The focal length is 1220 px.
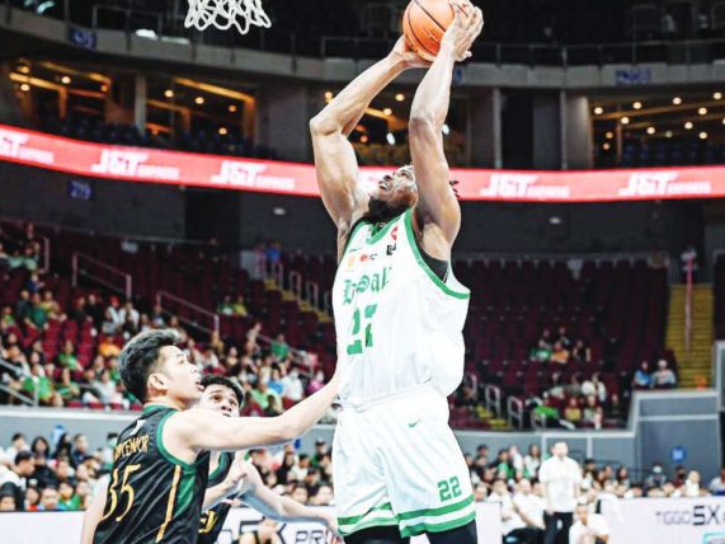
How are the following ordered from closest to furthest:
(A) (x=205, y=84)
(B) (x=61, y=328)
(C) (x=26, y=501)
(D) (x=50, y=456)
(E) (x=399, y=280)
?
1. (E) (x=399, y=280)
2. (C) (x=26, y=501)
3. (D) (x=50, y=456)
4. (B) (x=61, y=328)
5. (A) (x=205, y=84)

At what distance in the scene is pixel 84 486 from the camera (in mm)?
13048

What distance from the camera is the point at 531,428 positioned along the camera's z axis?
76.3 ft

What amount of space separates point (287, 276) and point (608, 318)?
724 centimetres

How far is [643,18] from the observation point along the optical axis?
31.5 meters

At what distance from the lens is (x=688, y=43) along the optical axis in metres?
29.3

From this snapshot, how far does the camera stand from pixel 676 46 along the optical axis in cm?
2963

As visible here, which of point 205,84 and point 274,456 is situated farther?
point 205,84

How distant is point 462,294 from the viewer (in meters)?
4.27

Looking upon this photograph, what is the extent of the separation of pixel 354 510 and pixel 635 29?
94.3ft

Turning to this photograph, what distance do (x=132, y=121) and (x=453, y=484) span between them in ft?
80.9

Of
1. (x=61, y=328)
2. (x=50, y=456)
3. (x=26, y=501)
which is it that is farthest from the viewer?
(x=61, y=328)

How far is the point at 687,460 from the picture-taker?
25249 millimetres

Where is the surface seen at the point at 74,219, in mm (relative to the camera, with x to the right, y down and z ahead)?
(-6329, -1157, 26866)

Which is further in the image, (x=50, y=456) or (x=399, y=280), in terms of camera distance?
(x=50, y=456)

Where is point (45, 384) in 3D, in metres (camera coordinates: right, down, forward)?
(-4.38, 1.55, 16.89)

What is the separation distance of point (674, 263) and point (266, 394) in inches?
575

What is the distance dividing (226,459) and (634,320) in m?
22.7

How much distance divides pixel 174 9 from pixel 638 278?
40.9 feet

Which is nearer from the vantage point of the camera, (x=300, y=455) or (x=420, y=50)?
(x=420, y=50)

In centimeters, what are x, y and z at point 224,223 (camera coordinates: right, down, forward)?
(-331, -117, 2927)

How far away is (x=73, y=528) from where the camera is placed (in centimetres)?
1047

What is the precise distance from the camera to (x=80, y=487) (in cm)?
1305
